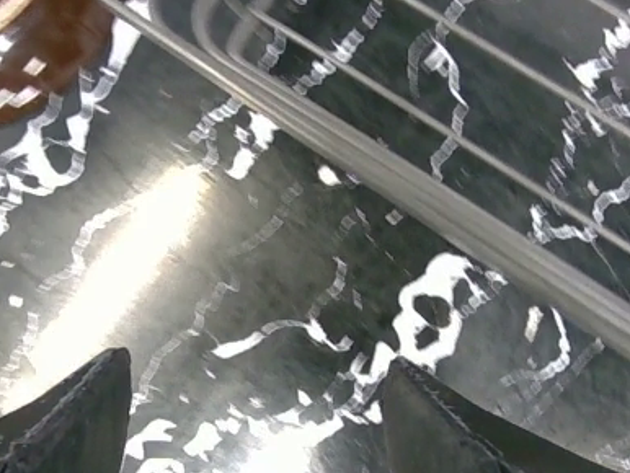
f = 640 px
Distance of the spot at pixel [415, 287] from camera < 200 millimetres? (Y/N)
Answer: N
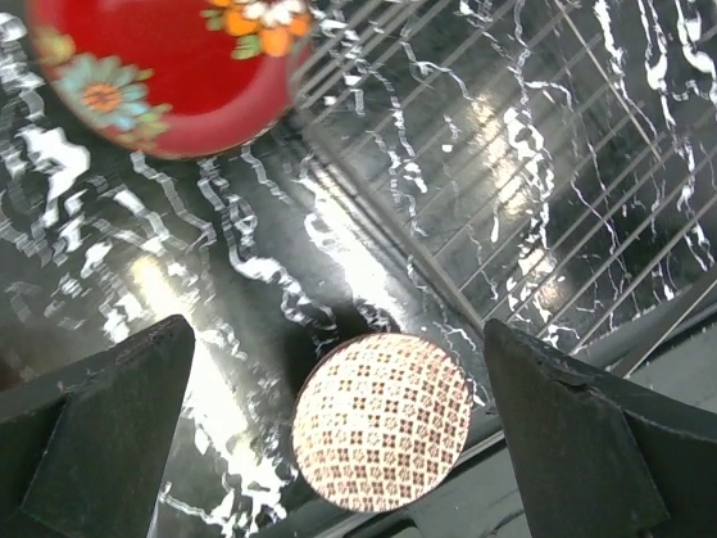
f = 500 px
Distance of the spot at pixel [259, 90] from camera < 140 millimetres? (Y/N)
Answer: N
